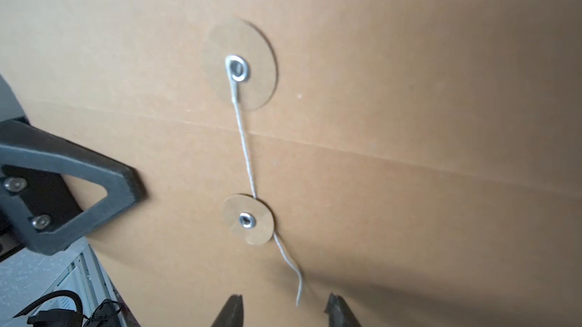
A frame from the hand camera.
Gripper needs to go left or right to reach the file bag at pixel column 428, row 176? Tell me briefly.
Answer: Hmm, right.
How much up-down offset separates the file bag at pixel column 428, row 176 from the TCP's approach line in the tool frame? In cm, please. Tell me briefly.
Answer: Move 6 centimeters up.
